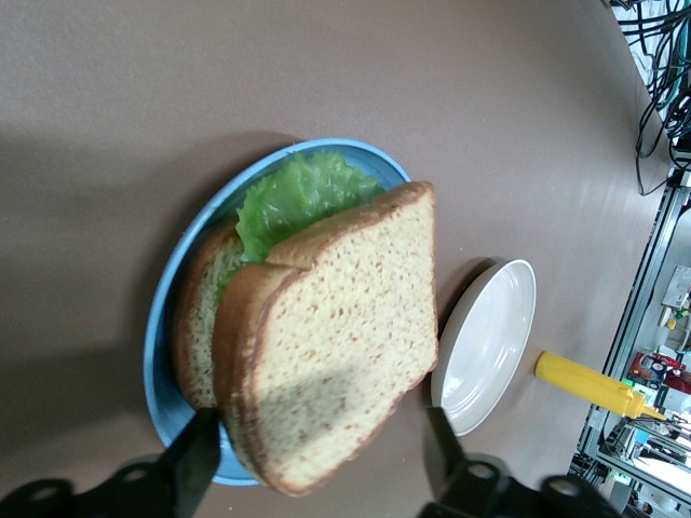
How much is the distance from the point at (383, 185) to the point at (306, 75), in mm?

79 mm

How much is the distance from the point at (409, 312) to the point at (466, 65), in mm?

223 mm

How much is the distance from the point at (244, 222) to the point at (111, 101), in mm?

69 mm

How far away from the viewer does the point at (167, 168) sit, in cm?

18.2 cm

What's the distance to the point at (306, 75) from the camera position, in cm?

22.0 cm

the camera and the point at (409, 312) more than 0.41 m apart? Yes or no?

no

